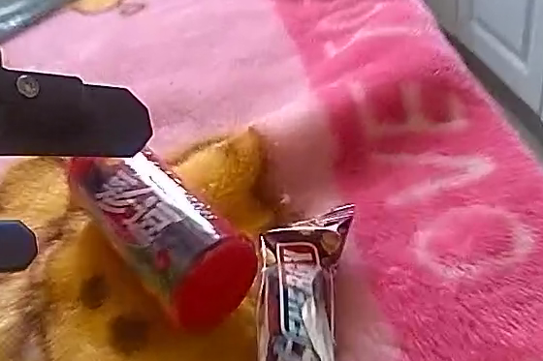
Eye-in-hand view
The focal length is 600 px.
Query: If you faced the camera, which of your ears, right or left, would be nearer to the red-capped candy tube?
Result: Right.
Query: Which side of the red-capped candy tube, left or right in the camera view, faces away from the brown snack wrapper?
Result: Left.
